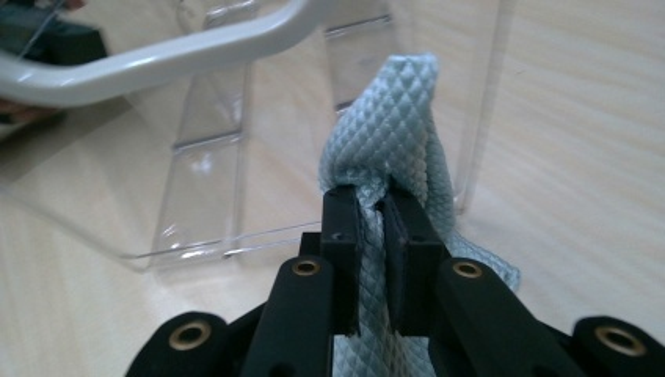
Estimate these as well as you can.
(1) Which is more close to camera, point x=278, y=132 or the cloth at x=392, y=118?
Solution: I'd say the cloth at x=392, y=118.
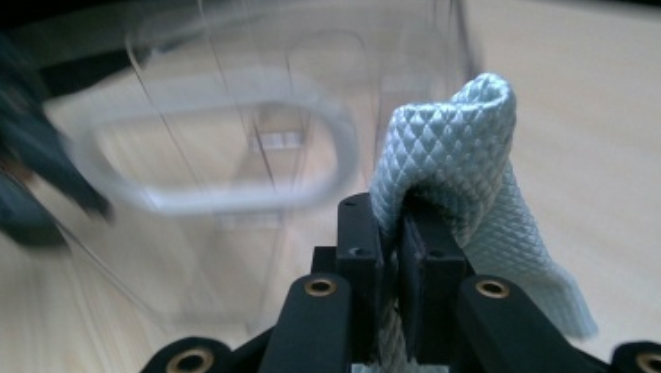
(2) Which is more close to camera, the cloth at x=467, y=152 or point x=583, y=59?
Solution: I'd say the cloth at x=467, y=152.
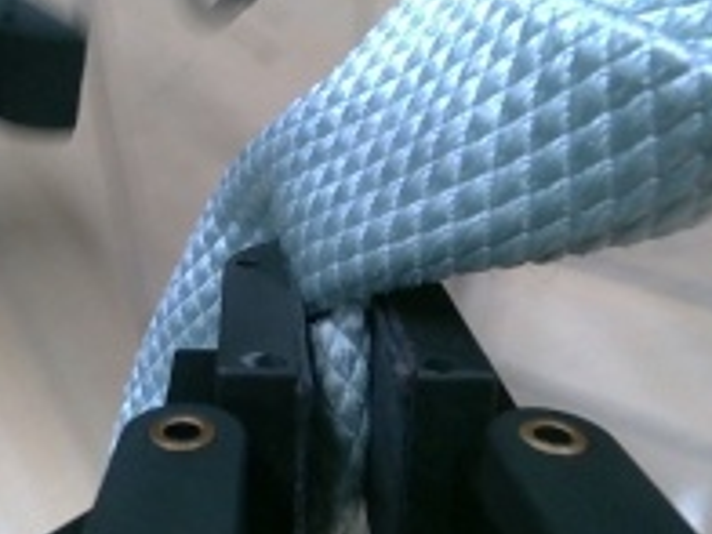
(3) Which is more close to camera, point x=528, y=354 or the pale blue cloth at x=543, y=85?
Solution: I'd say the pale blue cloth at x=543, y=85.
